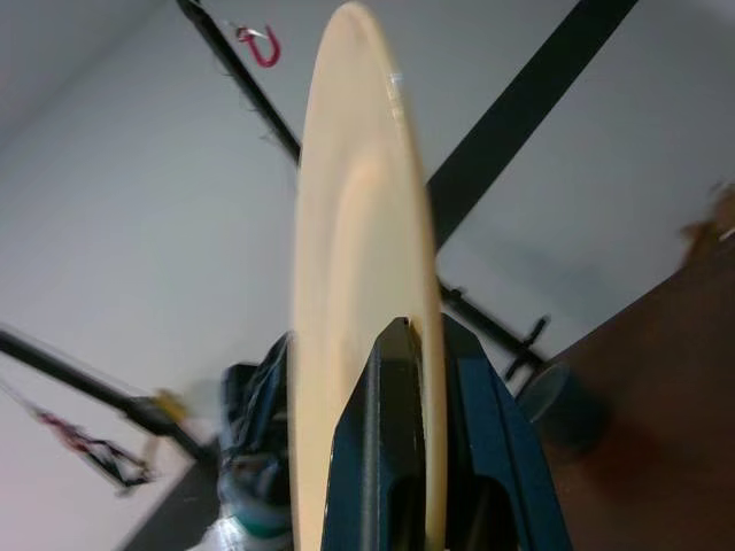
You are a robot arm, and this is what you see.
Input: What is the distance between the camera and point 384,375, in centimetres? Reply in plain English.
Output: From where the picture was taken, point 384,375 is about 8 centimetres away.
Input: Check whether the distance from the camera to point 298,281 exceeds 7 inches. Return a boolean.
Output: true
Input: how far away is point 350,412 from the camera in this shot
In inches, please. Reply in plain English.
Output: The range from the camera to point 350,412 is 3 inches.
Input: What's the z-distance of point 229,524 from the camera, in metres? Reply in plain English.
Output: Measured from the camera, point 229,524 is 0.29 metres away.
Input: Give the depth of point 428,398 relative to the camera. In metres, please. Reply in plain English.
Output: In this image, the depth of point 428,398 is roughly 0.07 metres.
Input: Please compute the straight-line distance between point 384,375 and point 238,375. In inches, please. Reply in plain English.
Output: The 3D distance between point 384,375 and point 238,375 comes to 12 inches.
